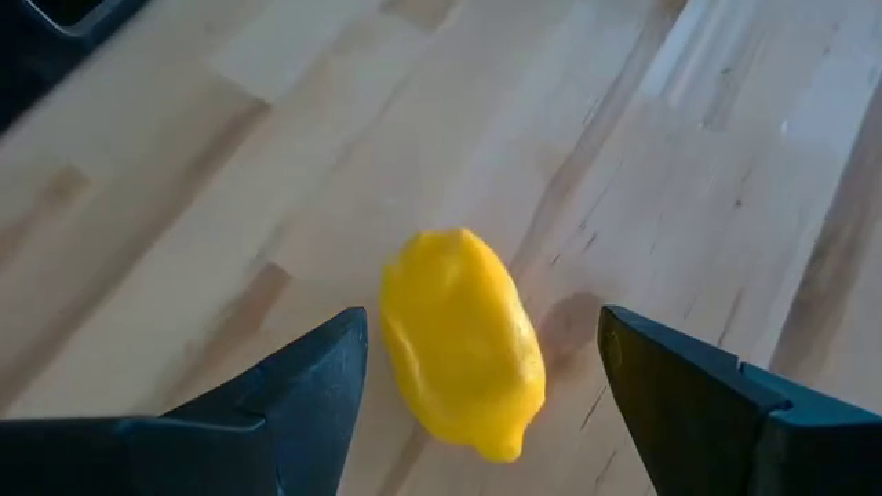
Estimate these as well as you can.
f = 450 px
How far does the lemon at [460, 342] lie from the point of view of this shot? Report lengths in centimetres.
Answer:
That's 11.7cm.
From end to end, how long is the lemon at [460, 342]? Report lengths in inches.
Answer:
Maybe 2.7in.
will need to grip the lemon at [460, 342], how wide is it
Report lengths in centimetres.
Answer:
That'd be about 3.9cm.
